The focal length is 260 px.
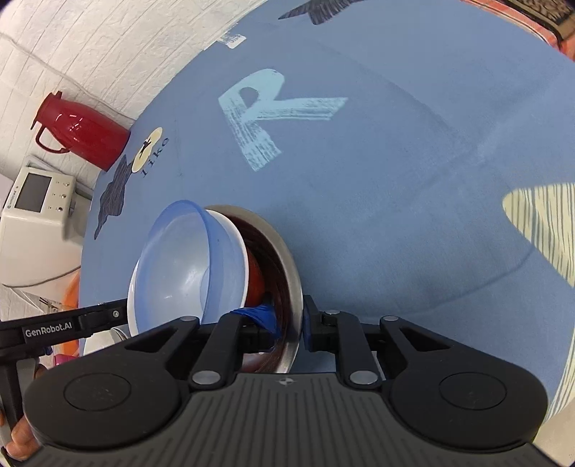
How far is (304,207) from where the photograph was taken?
0.212 meters

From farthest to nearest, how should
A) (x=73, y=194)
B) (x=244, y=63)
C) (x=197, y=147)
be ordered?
(x=73, y=194) → (x=244, y=63) → (x=197, y=147)

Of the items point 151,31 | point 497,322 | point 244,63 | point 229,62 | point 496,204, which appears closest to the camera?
point 497,322

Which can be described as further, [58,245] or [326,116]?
[58,245]

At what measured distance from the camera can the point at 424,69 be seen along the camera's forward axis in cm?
19.2

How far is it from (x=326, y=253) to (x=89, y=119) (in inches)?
28.18

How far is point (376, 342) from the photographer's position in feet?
0.287

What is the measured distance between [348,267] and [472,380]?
0.129m

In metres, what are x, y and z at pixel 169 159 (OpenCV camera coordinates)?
(-0.186, -0.117, 0.383)

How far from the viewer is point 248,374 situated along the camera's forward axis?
0.058 m

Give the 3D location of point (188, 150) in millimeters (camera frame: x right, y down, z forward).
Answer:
(-142, -120, 355)

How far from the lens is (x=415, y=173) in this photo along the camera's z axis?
6.70 inches

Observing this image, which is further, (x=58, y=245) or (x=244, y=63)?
(x=58, y=245)

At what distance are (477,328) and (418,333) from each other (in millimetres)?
78

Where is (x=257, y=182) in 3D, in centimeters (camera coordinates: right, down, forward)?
(-2.8, -4.9, 25.0)

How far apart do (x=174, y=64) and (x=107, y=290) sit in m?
0.601

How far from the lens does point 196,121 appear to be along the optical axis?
38.1 cm

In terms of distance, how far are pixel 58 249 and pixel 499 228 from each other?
3.134ft

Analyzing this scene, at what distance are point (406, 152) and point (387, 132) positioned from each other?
1.01 inches

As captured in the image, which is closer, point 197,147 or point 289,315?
point 289,315

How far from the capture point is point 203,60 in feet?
1.725

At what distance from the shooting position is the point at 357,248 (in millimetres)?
177

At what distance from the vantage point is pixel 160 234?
16.3cm
